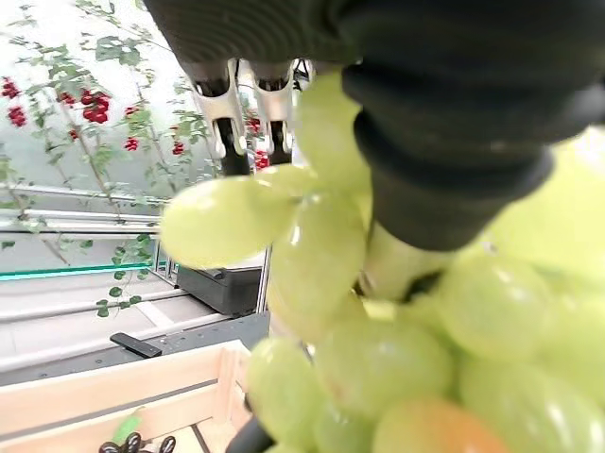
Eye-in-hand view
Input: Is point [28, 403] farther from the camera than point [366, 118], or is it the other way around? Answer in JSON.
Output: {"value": "point [28, 403]"}
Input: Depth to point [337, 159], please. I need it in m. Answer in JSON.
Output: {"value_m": 0.078}
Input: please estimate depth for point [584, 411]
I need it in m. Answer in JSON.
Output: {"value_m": 0.063}
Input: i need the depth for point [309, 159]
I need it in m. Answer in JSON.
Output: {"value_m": 0.083}
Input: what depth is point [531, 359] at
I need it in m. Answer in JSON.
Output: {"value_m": 0.074}
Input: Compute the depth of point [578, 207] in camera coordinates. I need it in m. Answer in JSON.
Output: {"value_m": 0.077}
